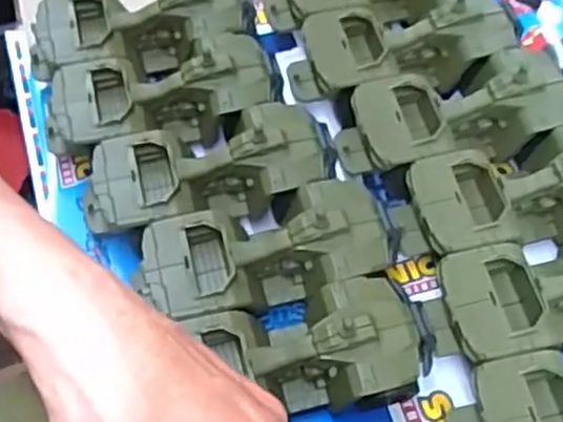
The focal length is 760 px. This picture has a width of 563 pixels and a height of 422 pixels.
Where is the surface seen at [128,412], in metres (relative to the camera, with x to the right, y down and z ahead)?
(-0.044, 0.059, 0.219)

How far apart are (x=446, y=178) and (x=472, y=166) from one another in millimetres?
26

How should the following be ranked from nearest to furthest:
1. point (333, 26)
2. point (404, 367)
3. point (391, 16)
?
point (404, 367) → point (333, 26) → point (391, 16)

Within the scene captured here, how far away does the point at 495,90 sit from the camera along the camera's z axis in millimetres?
594

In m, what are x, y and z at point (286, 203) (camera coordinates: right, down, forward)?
(0.004, -0.006, 0.588)

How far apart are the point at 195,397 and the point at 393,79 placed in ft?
1.405

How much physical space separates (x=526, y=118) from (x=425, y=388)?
223mm

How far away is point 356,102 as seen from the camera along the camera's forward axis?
0.601 metres

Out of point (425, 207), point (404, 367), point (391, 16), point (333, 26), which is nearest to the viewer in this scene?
point (404, 367)

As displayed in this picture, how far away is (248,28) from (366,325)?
288 mm

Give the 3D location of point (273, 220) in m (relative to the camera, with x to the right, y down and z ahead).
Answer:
(-0.006, 0.008, 0.597)

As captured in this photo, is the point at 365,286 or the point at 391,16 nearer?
the point at 365,286

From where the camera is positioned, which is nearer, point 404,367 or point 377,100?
point 404,367

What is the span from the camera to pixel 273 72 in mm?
614

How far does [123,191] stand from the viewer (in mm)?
553

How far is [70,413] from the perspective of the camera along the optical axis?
8.58 inches

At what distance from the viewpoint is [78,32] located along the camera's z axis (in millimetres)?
638

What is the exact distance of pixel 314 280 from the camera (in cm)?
55.5

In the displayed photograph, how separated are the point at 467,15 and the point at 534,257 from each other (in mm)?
203

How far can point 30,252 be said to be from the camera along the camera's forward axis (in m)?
0.238

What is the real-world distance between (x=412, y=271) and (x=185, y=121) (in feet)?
0.733

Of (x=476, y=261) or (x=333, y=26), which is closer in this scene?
(x=476, y=261)

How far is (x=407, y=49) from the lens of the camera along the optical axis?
64.6cm
